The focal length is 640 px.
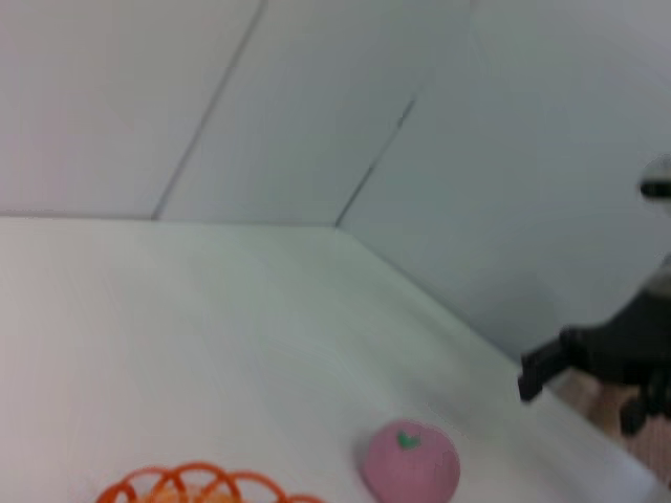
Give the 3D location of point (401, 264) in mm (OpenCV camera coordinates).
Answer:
(101, 14, 888)

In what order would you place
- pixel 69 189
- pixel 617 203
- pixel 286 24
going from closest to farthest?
pixel 69 189 < pixel 286 24 < pixel 617 203

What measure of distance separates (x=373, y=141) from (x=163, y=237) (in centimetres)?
36.6

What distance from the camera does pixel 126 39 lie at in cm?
45.3

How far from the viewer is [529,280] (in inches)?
32.09

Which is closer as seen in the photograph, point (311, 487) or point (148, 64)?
point (311, 487)

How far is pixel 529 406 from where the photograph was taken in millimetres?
716

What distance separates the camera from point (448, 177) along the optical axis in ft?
2.79

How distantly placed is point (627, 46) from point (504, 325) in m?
0.36

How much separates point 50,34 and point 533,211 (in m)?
0.59

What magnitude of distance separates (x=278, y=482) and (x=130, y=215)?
297 millimetres

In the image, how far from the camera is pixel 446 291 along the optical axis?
2.834 feet

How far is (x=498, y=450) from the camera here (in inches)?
22.54

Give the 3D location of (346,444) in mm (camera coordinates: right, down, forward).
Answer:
(13, 133, 447)

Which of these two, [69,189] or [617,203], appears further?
[617,203]

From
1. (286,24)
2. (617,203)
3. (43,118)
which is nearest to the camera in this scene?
(43,118)

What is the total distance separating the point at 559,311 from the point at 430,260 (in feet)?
0.58

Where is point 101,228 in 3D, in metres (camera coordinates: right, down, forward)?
(-0.187, -0.021, 0.530)

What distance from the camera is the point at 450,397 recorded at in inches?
24.22

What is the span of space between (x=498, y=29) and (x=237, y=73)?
1.330 feet

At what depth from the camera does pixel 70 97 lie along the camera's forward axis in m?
0.45

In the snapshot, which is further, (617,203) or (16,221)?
(617,203)

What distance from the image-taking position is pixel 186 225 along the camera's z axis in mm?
630
